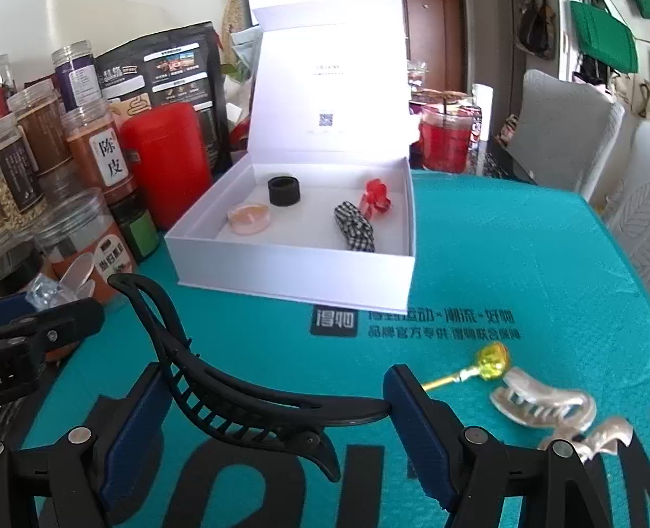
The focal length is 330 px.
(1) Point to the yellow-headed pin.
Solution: x=474, y=367
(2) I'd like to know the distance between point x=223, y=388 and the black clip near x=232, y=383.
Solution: Straight line: 0.4 cm.
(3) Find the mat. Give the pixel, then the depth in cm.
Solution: x=500, y=260, 32.0 cm
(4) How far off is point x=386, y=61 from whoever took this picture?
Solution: 39.9 cm or so.
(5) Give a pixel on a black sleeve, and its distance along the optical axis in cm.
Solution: The camera can't see the black sleeve from here.
